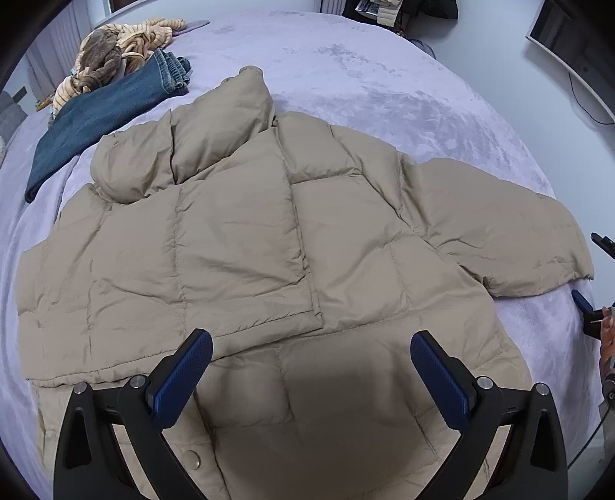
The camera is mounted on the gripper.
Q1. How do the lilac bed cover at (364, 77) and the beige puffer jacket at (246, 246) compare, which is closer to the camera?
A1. That would be the beige puffer jacket.

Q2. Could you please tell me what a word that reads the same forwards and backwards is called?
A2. A palindrome

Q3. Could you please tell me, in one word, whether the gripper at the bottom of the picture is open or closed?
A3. Open

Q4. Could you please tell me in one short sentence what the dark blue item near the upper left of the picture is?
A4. It is a folded piece of denim, most likely a pair of jeans.

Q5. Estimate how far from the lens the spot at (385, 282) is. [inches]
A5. 6.5 inches or so.

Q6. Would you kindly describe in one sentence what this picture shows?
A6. A beige puffer jacket lies on a pale lilac bed cover with one sleeve folded across it and the other stretched out to the right, with more clothing behind it and gripper jaws in the foreground.

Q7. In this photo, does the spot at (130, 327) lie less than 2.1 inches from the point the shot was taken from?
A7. no

